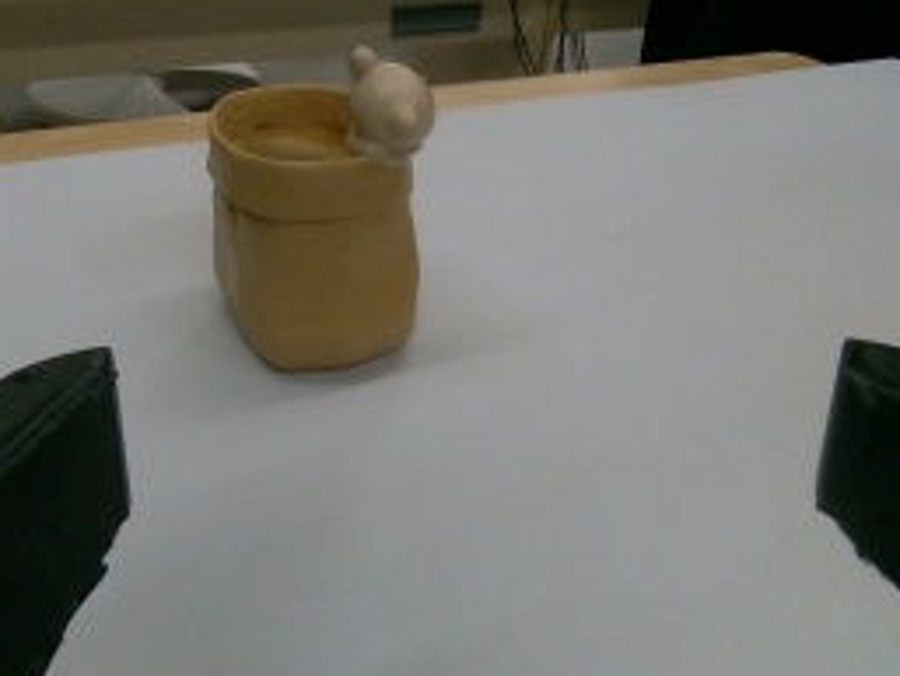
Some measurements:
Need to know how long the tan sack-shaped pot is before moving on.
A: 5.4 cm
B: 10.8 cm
B: 10.8 cm
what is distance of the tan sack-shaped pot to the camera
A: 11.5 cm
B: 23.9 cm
B: 23.9 cm
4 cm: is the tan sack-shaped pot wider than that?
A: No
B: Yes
B: Yes
